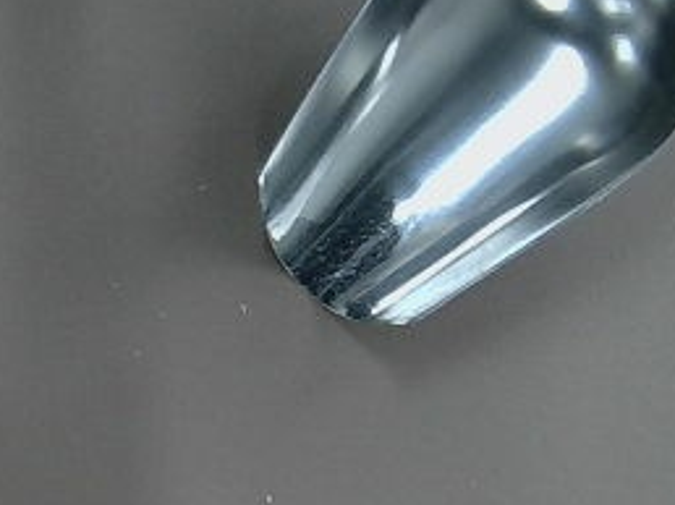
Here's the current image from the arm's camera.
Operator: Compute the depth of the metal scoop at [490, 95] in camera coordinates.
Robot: Its depth is about 38.9 centimeters.
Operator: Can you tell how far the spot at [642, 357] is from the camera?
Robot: The depth is 40.2 centimeters.
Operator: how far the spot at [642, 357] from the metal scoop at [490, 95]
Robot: approx 9.6 centimeters
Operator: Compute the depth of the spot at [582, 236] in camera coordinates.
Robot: The spot at [582, 236] sits about 40.8 centimeters away.
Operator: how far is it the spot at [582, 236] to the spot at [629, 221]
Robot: Around 1.5 centimeters, point to point.
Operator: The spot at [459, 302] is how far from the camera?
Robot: Its depth is about 40.2 centimeters.
